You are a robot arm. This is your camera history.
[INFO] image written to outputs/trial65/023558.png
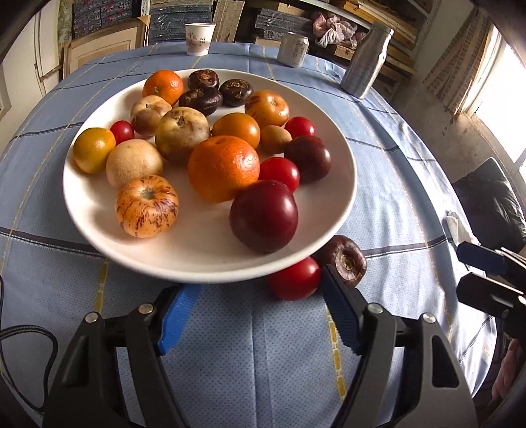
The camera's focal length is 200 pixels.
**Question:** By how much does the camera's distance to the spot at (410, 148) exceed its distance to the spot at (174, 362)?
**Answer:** 0.217 metres

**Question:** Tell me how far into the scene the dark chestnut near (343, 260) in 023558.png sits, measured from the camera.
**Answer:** 0.123 metres

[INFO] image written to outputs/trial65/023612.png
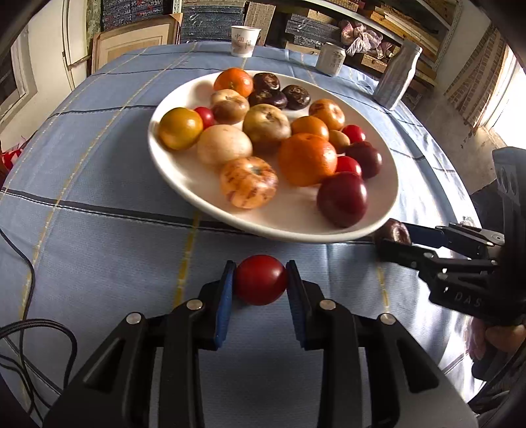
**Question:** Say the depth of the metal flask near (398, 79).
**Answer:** 0.319 metres

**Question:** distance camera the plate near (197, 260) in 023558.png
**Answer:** 0.109 metres

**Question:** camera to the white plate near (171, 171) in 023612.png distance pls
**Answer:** 0.128 metres

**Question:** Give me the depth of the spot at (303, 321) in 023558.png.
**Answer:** 0.118 metres

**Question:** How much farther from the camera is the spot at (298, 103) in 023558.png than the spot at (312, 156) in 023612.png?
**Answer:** 0.072 metres

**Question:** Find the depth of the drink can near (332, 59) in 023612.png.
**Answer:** 0.373 metres

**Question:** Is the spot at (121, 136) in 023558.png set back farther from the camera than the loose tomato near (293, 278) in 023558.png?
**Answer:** yes

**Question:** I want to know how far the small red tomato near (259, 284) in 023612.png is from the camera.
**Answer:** 0.106 metres

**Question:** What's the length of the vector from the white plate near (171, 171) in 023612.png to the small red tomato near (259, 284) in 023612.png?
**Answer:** 0.094 metres

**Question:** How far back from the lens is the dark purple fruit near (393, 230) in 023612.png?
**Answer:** 0.152 metres

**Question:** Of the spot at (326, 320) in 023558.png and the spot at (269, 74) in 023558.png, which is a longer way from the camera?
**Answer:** the spot at (269, 74) in 023558.png

